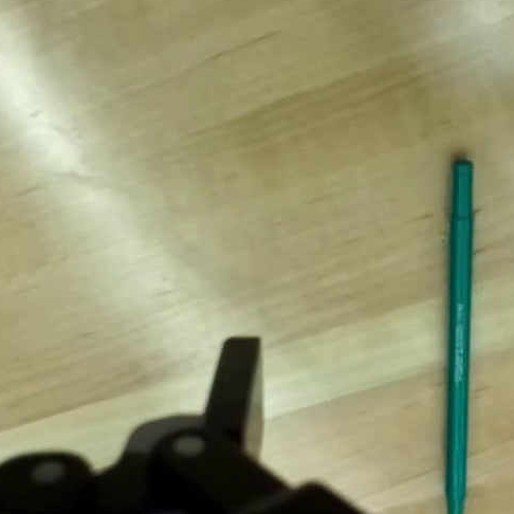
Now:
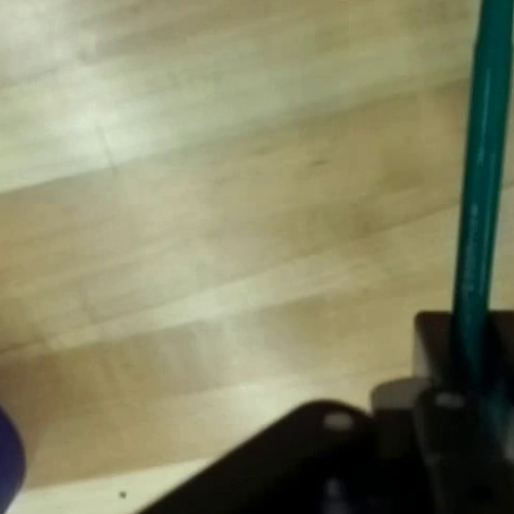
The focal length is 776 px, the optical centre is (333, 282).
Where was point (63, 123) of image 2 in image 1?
[291, 374]
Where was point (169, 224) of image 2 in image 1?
[366, 439]
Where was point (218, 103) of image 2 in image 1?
[406, 353]
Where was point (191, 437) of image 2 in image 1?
out of view
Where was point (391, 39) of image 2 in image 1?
out of view
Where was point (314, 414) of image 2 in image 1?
on the gripper
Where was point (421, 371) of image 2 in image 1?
on the gripper
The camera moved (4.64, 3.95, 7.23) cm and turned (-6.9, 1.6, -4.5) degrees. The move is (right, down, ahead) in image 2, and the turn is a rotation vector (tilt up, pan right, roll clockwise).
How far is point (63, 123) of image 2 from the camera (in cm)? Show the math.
Match in image 1: (291, 374)
Lens distortion: small
With the camera's turn undone = (291, 374) rotated by (6.9, -1.6, 4.5) degrees = (266, 276)
Disparity in x = 266 − 63 = 203 px
Pixels from centre = 266 − 333 = -67 px
Depth = (focal length × move right − pixels from centre × move ahead) ÷ disparity = (776 × 4.64 − (-67) × 7.23) ÷ 203 = (3600.64 − (-484.41)) ÷ 203 = 4085.05 ÷ 203 = 20.1 cm
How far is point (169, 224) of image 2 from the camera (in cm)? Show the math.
Match in image 1: (366, 439)
Lens distortion: small
With the camera's turn undone = (366, 439) rotated by (6.9, -1.6, 4.5) degrees = (335, 345)
Disparity in x = 335 − 169 = 166 px
Pixels from centre = 335 − 333 = 2 px
Depth = (focal length × move right − pixels from centre × move ahead) ÷ disparity = (776 × 4.64 − 2 × 7.23) ÷ 166 = (3600.64 − 14.46) ÷ 166 = 3586.18 ÷ 166 = 21.6 cm
